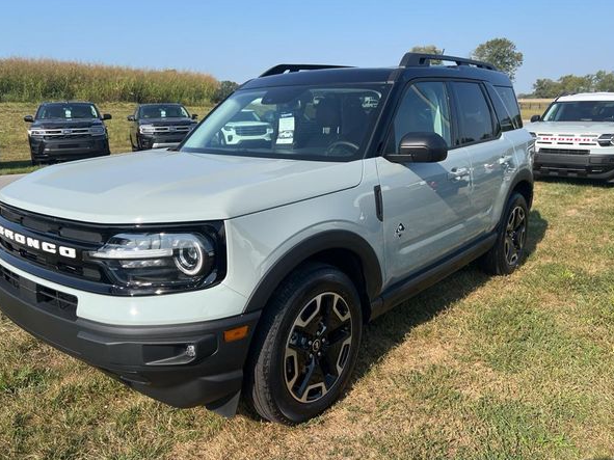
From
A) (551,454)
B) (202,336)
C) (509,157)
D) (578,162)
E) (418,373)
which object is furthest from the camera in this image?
(578,162)

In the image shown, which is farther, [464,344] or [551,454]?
[464,344]

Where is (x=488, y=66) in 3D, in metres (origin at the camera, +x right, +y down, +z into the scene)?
(1.79, -1.60, 4.96)

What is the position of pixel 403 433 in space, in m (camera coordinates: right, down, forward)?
(0.51, 1.08, 2.67)

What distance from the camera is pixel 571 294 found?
4505 mm

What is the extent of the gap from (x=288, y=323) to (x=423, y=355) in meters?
1.41

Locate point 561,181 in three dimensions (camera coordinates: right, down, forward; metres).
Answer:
(5.31, -1.02, 10.51)

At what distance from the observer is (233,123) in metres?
3.73

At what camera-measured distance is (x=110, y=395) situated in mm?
2939

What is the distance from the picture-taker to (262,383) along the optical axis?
243 cm

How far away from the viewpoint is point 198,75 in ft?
116

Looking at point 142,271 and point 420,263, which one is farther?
point 420,263

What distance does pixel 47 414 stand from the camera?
2746 millimetres

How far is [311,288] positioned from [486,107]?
113 inches

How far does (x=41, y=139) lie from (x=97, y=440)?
11787 mm

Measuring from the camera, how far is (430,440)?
2.61m

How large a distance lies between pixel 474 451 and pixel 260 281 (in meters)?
1.39

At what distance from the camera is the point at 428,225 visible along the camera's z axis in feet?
11.3

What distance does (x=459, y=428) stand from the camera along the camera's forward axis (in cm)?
271

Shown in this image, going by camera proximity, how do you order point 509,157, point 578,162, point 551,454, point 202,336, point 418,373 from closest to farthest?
point 202,336
point 551,454
point 418,373
point 509,157
point 578,162

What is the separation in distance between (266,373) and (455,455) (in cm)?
103

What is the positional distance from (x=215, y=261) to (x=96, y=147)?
39.7ft

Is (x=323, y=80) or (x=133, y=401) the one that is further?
(x=323, y=80)
